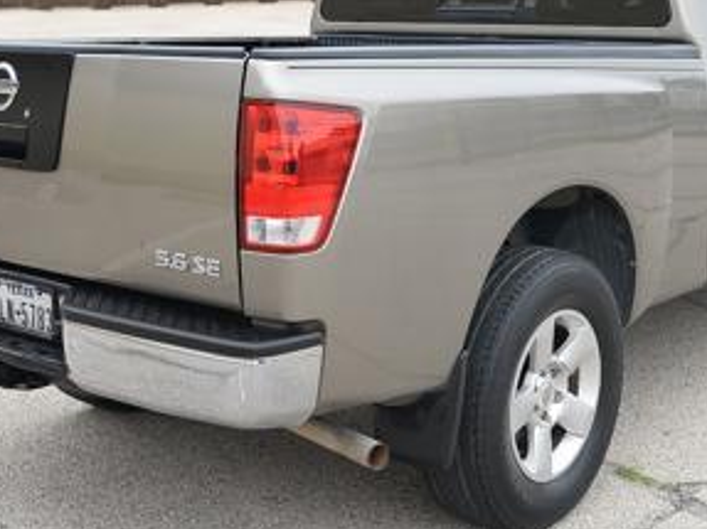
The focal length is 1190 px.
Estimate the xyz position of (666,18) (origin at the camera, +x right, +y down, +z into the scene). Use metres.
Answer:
(1.12, -0.88, 4.13)

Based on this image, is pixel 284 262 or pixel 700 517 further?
pixel 700 517

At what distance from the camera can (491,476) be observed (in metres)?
3.21

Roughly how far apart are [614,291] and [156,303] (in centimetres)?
164

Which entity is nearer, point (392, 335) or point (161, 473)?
point (392, 335)

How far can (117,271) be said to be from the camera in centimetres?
301

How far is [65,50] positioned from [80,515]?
1.44 metres

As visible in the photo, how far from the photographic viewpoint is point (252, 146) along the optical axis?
268cm

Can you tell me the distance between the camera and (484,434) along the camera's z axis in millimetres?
3153

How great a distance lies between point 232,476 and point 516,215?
1364 mm

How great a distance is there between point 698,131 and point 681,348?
1473mm

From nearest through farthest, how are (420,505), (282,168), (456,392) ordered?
(282,168), (456,392), (420,505)

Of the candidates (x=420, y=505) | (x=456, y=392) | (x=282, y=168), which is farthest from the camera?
(x=420, y=505)

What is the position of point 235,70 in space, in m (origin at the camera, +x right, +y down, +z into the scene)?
(-0.27, -0.44, 2.70)

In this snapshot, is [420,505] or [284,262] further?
[420,505]

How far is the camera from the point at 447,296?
3007mm

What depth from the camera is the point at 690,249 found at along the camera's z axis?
410cm

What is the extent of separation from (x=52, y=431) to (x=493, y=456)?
1843 millimetres

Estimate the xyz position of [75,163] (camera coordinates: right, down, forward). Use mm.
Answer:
(-703, -257, 3034)

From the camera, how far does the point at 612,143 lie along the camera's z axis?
353cm

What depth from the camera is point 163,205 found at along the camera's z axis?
286 cm

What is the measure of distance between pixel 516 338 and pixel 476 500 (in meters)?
0.47

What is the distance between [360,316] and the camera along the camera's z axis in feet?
9.23
